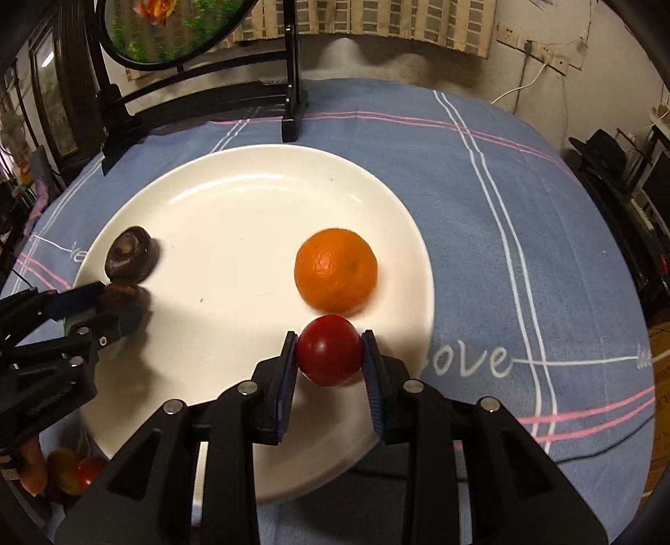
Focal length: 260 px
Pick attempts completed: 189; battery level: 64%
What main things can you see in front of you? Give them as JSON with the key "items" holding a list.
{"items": ["white plate", "orange citrus fruit", "shiny red round item", "dark brown round item", "blue tablecloth", "black gripper jaws", "black stand"]}
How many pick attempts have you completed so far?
You have completed 189 pick attempts.
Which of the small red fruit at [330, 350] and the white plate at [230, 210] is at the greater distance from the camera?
white plate
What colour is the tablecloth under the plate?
The tablecloth is blue with white and pink lines.
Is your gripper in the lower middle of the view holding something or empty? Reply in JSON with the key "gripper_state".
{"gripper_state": "holding something"}
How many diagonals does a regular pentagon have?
Five diagonals
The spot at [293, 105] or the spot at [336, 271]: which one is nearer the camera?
spot at [336, 271]
